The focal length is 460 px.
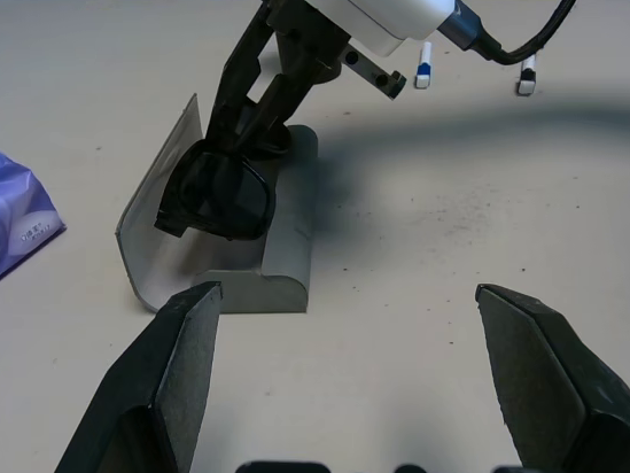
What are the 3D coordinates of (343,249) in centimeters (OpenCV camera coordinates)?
(1.6, 0.7, 24.7)

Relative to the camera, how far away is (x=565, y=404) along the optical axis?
0.078 metres

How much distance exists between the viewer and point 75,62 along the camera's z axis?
22.21 inches

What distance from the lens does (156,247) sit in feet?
0.755

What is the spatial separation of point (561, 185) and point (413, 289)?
12.9 cm

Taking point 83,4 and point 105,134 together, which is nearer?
point 105,134

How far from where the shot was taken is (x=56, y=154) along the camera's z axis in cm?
36.9

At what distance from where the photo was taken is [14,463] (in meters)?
0.167

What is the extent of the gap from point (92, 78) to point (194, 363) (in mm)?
513

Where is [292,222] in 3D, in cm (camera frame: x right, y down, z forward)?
(-1.2, -0.7, 23.1)

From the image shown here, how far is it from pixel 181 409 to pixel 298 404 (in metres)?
0.099

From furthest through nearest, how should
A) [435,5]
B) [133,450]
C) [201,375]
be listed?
[435,5] → [201,375] → [133,450]

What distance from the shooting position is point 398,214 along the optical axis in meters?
0.267

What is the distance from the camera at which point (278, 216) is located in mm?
234

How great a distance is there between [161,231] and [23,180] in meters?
0.090

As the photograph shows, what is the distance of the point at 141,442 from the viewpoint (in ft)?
0.246

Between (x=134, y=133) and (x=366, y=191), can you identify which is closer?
(x=366, y=191)

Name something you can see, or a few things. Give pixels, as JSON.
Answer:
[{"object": "glasses case", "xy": [284, 256]}]
